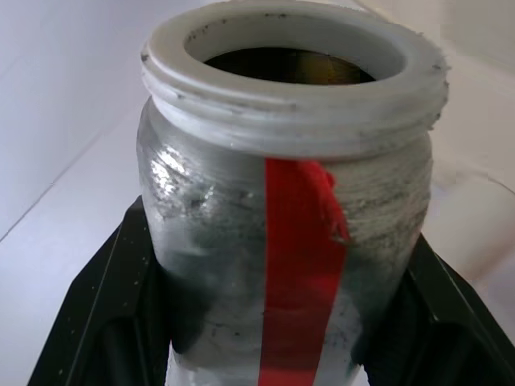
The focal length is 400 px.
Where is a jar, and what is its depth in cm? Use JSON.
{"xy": [215, 127], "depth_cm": 5.2}
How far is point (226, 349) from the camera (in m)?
0.067
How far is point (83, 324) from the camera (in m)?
0.057
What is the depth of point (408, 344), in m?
0.063
